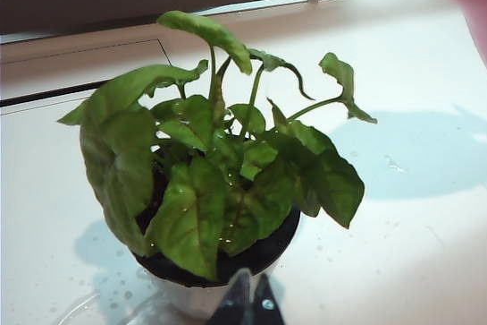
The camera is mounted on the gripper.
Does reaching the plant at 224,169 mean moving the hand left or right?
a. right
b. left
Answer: b
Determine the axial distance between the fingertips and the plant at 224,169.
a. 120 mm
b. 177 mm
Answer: a
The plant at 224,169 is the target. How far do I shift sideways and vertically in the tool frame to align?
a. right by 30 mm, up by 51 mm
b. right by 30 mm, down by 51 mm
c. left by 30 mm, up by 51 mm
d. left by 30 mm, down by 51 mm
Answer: d
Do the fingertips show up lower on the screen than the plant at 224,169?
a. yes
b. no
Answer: a
